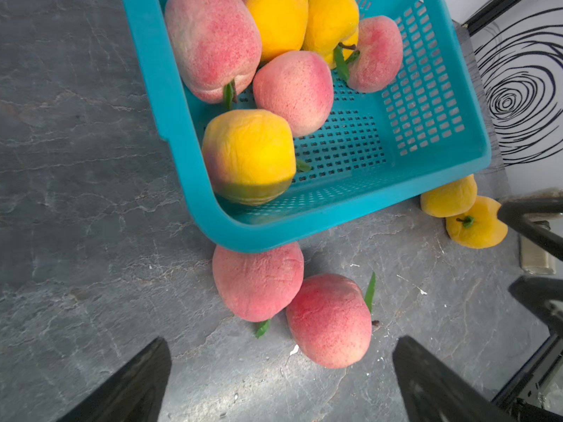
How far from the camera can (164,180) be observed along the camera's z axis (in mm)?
204

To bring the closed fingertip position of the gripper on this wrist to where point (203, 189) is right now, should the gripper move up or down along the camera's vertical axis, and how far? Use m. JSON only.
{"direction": "up", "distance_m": 0.061}

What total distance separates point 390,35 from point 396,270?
273mm

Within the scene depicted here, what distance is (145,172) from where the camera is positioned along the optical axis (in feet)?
0.650

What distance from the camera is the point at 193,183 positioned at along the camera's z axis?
0.111 metres

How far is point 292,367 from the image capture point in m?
0.229

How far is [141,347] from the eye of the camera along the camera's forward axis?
0.176 m

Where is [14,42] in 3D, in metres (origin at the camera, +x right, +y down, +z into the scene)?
(-0.195, -0.116, 0.173)

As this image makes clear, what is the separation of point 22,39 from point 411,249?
45.0cm

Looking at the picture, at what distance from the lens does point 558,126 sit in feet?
1.726

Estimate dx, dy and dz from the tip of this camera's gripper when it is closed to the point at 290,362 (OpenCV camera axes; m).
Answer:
(0.009, 0.086, 0.134)

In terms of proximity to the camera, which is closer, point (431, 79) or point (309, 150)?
point (309, 150)

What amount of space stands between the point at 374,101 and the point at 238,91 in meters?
0.232

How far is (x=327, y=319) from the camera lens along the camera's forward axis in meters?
0.185

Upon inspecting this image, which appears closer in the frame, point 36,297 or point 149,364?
point 149,364

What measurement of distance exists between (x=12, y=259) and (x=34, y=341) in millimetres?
52

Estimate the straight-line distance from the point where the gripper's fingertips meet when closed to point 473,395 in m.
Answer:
0.061

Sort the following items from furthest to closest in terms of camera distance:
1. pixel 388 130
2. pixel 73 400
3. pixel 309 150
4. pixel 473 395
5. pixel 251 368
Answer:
pixel 388 130
pixel 309 150
pixel 251 368
pixel 73 400
pixel 473 395

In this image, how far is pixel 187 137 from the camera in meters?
0.113

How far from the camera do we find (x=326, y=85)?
212 mm

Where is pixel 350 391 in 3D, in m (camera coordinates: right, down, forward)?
(0.074, 0.183, 0.255)

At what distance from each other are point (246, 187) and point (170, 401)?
16.4 centimetres

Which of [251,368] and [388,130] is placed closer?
[251,368]

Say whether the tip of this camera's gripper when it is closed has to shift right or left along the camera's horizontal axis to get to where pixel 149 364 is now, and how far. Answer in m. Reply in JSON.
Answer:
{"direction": "left", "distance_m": 0.045}

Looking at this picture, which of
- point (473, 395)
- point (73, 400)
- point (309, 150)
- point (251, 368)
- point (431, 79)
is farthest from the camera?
point (431, 79)

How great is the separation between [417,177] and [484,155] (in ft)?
0.465

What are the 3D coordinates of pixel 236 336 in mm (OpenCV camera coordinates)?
(-40, 104, 209)
